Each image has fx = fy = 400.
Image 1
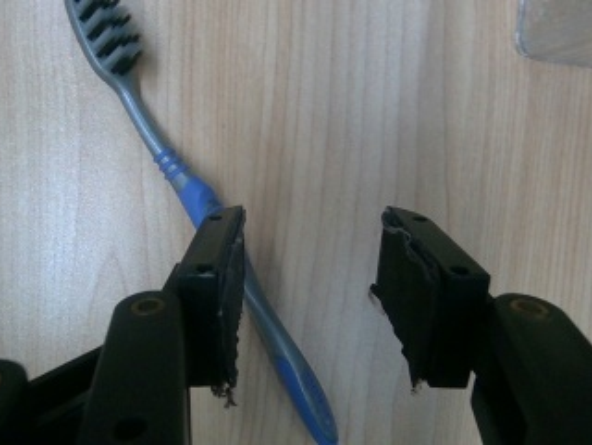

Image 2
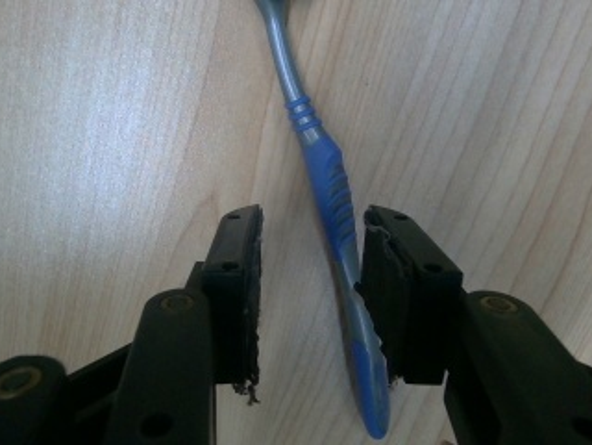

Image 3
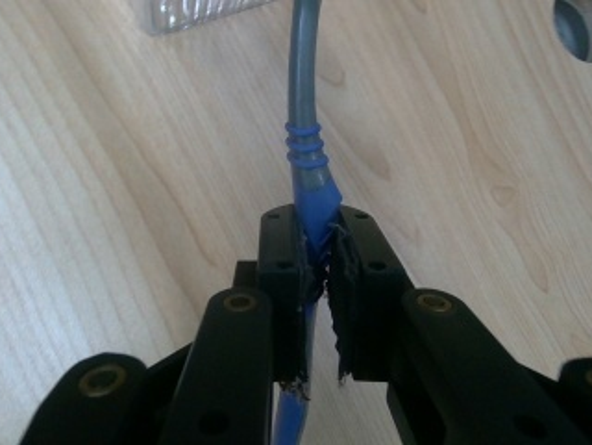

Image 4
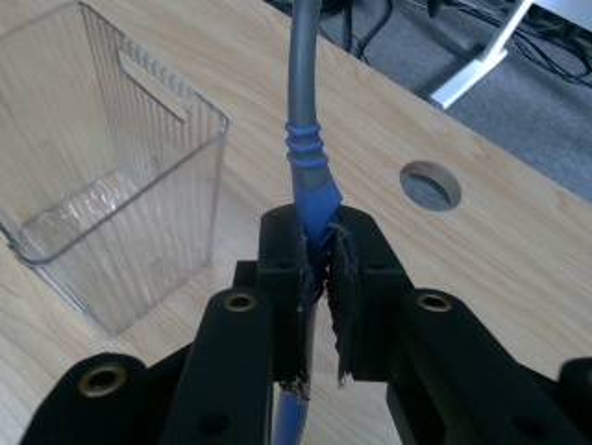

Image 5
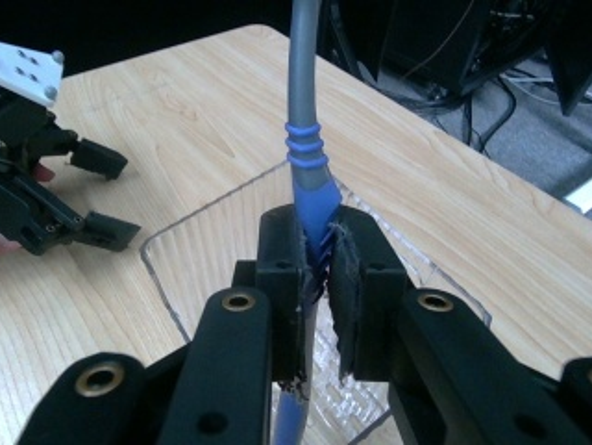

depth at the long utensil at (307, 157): 9 cm
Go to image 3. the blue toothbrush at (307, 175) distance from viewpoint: 10 cm
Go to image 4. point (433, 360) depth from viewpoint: 6 cm
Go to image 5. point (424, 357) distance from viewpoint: 6 cm
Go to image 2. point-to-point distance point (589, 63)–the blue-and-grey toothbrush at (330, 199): 9 cm
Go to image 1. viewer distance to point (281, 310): 15 cm
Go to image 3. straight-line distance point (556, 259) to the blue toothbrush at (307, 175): 20 cm
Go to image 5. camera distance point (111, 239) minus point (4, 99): 6 cm
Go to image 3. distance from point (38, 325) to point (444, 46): 23 cm
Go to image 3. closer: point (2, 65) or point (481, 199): Point (2, 65)
